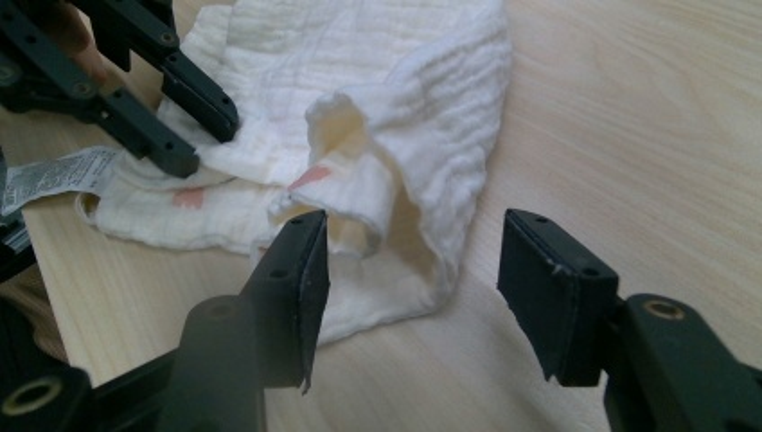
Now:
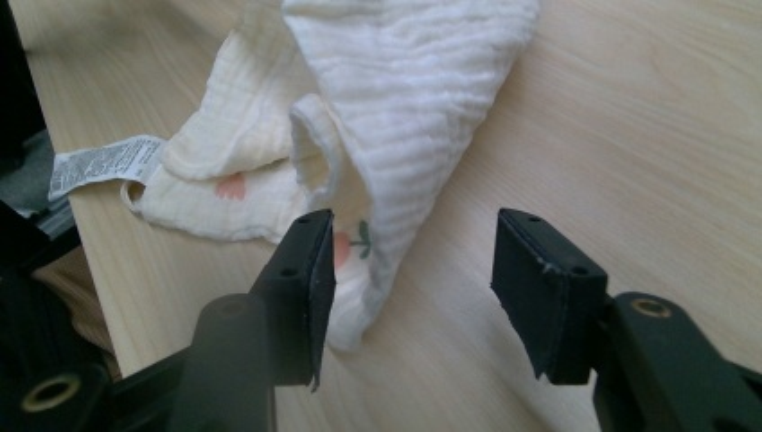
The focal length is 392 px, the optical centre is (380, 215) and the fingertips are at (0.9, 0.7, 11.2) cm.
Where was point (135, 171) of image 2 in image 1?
[89, 183]
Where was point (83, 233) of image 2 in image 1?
[36, 245]
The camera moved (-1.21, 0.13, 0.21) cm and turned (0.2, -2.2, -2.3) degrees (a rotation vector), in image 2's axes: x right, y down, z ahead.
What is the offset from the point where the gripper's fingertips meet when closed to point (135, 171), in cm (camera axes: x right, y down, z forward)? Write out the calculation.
Match in image 1: (89, 183)
Lens distortion: small
Corrected for the turn = (89, 183) rotated by (-0.2, 2.2, 2.3) degrees = (113, 174)
Disparity in x = 113 - 135 = -22 px
Pixels from centre = 113 - 380 = -267 px
Depth = (focal length * move right - pixels from centre * move ahead) / disparity = (392 * (-1.21) - (-267) * 0.21) / (-22) = (-474.32 - (-56.07)) / (-22) = -418.25 / (-22) = 19.0 cm
Right of the camera = (x - centre x) * depth / focal length = (135 - 380) * 19.0 / 392 = -11.9 cm
Down from the camera = (y - centre y) * depth / focal length = (171 - 215) * 19.0 / 392 = -2.1 cm
From the fingertips = (right, down, depth) - fingertips = (-11.9, -2.1, 19.0) - (0.9, 0.7, 11.2) = (-12.8, -2.8, 7.8) cm
Would closing now pinch that exact spot? no
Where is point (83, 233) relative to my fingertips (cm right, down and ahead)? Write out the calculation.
Match in image 1: (36, 245)
Lens distortion: small
Corrected for the turn = (36, 245) rotated by (-0.2, 2.2, 2.3) degrees = (61, 232)
Disparity in x = 61 - 83 = -22 px
Pixels from centre = 61 - 380 = -319 px
Depth = (focal length * move right - pixels from centre * move ahead) / disparity = (392 * (-1.21) - (-319) * 0.21) / (-22) = (-474.32 - (-66.99)) / (-22) = -407.33 / (-22) = 18.5 cm
Right of the camera: about -14.2 cm
Down from the camera: about 0.8 cm
From the fingertips = (right, down, depth) - fingertips = (-14.2, 0.8, 18.5) - (0.9, 0.7, 11.2) = (-15.1, 0.1, 7.3) cm
Would closing now pinch that exact spot? no
